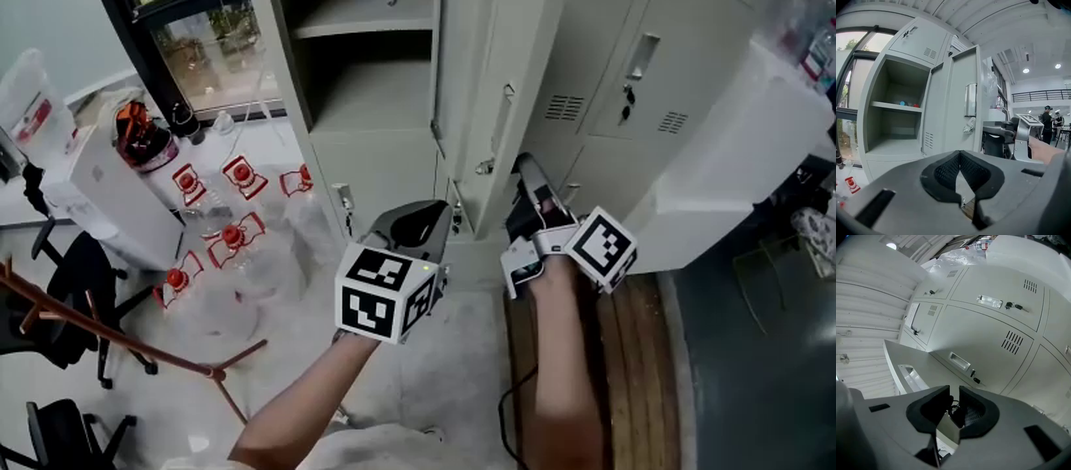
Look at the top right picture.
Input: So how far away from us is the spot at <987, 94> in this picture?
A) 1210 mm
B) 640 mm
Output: B)
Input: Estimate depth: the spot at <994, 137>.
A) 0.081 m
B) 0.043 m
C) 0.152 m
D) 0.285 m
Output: C)
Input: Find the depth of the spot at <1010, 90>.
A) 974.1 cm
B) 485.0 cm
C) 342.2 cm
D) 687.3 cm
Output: B)
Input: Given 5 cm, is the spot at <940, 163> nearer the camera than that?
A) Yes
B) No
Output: B)
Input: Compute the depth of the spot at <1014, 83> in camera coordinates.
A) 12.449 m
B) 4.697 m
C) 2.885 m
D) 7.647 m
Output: B)
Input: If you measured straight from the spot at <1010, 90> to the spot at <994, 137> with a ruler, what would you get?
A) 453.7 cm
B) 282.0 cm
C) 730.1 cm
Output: C)
